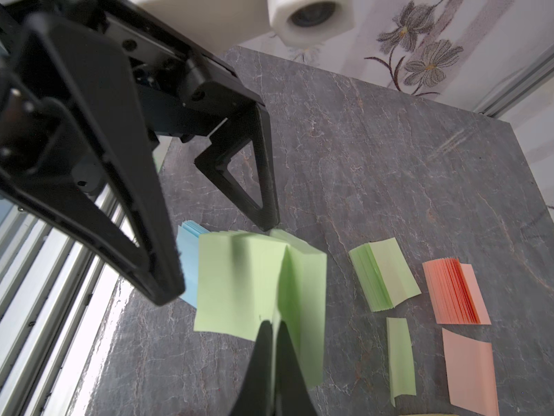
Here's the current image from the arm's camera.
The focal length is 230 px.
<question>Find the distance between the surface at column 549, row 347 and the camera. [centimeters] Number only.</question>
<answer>35.7</answer>
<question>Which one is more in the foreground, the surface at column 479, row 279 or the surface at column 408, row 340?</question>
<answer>surface at column 408, row 340</answer>
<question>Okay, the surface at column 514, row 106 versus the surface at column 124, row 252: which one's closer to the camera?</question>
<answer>surface at column 124, row 252</answer>
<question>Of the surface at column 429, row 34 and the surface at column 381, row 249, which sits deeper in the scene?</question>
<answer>surface at column 429, row 34</answer>
